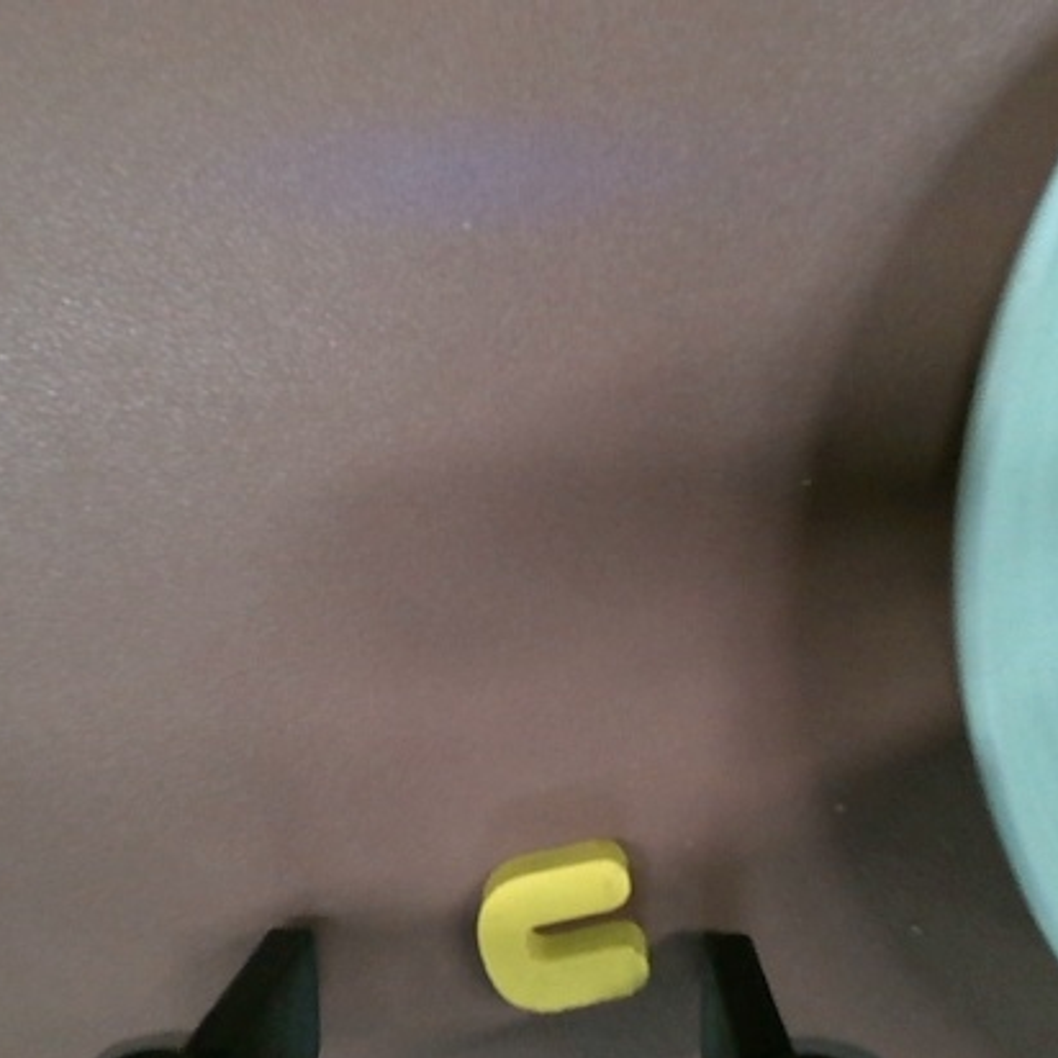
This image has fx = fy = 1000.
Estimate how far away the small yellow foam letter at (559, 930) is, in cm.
15.4
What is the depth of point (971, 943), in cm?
15.6
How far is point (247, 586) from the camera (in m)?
0.144
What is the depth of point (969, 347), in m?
0.139
